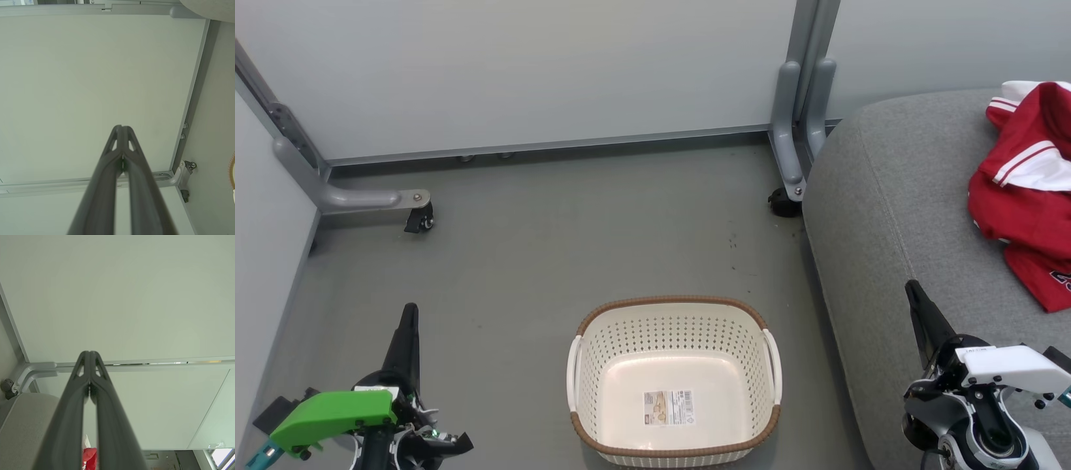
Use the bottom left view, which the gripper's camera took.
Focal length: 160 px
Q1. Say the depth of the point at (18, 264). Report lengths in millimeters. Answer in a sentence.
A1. The camera sees the point at (18, 264) at a depth of 618 mm.

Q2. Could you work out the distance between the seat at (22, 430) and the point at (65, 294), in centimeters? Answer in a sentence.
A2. The actual distance between the seat at (22, 430) and the point at (65, 294) is close to 61.7 cm.

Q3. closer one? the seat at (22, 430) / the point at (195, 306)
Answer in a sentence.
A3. Between the point at (195, 306) and the seat at (22, 430), the nearer to the camera turns out to be the seat at (22, 430).

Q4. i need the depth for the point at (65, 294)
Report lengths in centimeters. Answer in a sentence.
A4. Measured from the camera, the point at (65, 294) is 71.7 cm away.

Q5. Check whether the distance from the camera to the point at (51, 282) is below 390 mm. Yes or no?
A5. No.

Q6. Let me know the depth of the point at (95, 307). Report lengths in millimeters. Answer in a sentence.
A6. From the lens, the point at (95, 307) is about 773 mm away.

